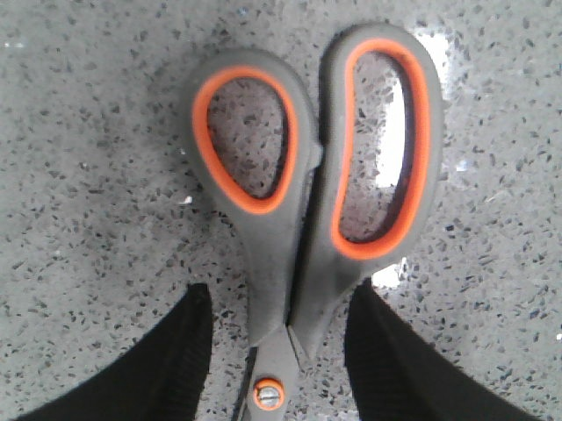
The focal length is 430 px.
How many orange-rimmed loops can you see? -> There are two orange-rimmed loops.
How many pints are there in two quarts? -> There are four pints in two quarts.
vertical offset of the scissors at x=307, y=174 from the tool axis in the gripper frame? -> up by 3.1 centimetres
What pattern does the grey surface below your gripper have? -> It is speckled with small dark and light flecks.
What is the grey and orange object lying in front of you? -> A pair of scissors.
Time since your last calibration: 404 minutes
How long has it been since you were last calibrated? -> 404 minutes
